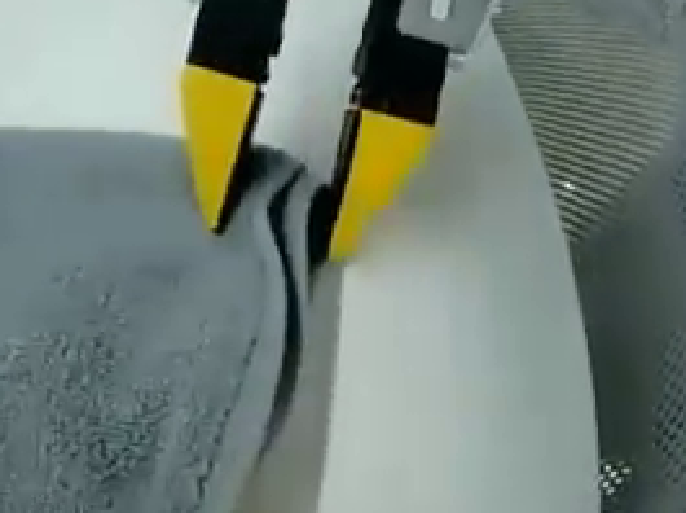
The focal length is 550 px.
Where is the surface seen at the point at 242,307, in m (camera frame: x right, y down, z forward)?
(-0.027, 0.013, 0.144)

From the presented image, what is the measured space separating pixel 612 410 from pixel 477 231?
74mm

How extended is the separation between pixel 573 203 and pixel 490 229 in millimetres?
43

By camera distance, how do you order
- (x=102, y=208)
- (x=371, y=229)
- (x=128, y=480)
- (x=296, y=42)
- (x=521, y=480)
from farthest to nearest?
(x=296, y=42)
(x=371, y=229)
(x=102, y=208)
(x=521, y=480)
(x=128, y=480)

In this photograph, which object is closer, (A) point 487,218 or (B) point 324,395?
(B) point 324,395

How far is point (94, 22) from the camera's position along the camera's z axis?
243 mm

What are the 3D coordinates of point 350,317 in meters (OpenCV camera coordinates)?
(0.002, 0.017, 0.158)

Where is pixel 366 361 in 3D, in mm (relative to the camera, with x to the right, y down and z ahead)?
(7, 29, 151)

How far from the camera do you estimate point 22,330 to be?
5.11 inches

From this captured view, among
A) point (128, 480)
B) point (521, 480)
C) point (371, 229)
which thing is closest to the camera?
point (128, 480)

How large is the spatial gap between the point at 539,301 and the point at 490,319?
0.80 inches

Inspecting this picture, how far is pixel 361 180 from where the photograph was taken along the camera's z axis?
0.509ft

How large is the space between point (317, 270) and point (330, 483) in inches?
2.51

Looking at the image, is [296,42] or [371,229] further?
[296,42]

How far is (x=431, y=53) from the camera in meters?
0.145

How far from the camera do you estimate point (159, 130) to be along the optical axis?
0.642ft

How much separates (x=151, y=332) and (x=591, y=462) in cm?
13.1

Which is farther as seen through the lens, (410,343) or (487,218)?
(487,218)

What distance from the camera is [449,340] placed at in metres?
0.158

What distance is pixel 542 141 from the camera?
21.8 cm

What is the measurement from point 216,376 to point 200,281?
0.030m

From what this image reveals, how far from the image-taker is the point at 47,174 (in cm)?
16.5

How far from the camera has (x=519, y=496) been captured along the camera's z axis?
13.4 centimetres
